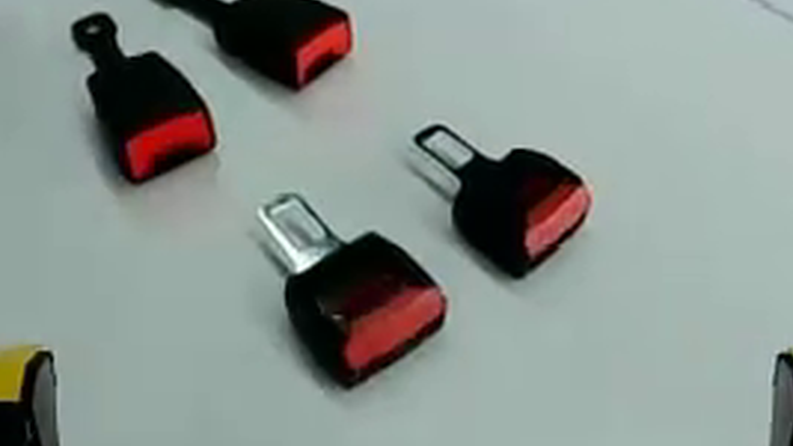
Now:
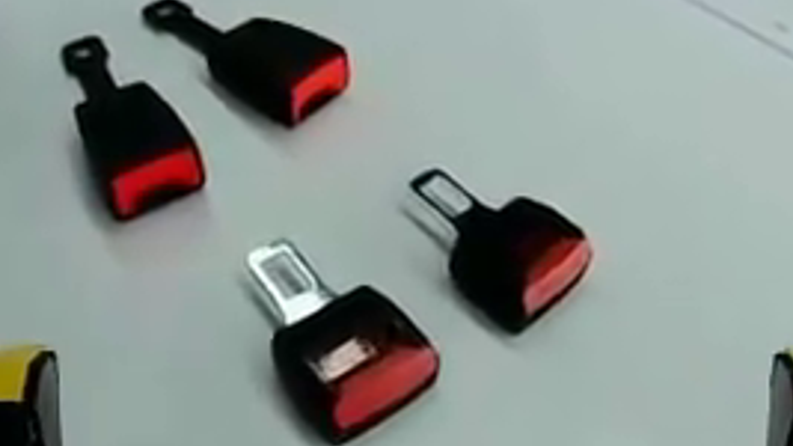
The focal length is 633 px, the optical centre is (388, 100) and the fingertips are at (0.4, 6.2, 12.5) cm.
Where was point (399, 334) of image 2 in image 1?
[407, 278]
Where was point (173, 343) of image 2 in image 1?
[187, 296]
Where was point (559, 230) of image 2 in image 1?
[557, 177]
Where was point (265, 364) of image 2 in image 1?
[278, 310]
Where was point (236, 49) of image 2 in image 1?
[241, 18]
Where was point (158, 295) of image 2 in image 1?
[172, 251]
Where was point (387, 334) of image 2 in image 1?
[395, 278]
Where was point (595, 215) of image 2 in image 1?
[595, 165]
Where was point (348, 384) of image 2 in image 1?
[359, 326]
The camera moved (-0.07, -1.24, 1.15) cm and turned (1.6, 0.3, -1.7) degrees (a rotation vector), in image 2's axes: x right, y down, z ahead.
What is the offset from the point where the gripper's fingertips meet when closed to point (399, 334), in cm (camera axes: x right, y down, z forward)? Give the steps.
Same point in image 1: (407, 278)
Lens distortion: too large to triangulate
Depth ≈ 22.7 cm
Right of the camera ≈ 0.4 cm
Down from the camera ≈ 8.8 cm
From the fingertips = (right, down, depth) - fingertips = (0.4, 8.8, 22.7) - (0.4, 6.2, 12.5) = (0.0, 2.6, 10.2) cm
Would closing now pinch that exact spot? no
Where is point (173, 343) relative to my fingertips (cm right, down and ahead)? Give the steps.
Same point in image 1: (187, 296)
Lens distortion: too large to triangulate
Depth ≈ 24.1 cm
Right of the camera ≈ -9.0 cm
Down from the camera ≈ 10.2 cm
From the fingertips = (right, down, depth) - fingertips = (-9.0, 10.2, 24.1) - (0.4, 6.2, 12.5) = (-9.4, 4.0, 11.6) cm
Would closing now pinch that exact spot? no
